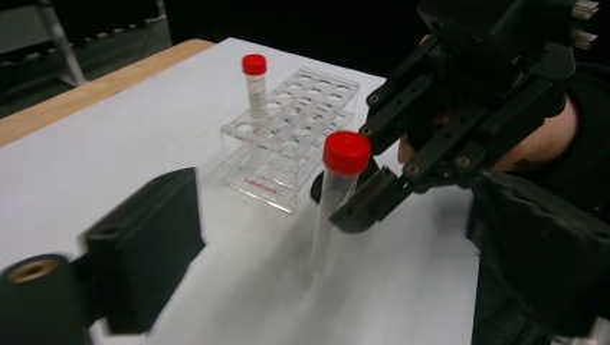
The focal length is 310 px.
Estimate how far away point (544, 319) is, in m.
0.064
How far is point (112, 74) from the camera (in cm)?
53.0
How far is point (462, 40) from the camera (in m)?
0.150
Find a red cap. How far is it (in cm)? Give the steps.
Position in the image: (346, 144)
Edges: (324, 148), (369, 157)
Apparent size = sqrt((369 - 324)^2 + (157 - 148)^2) = 46 px
Physical size: about 2.1 cm
Depth = focal length * physical size / apparent size = 310 * 2.1 / 46 = 14.2 cm
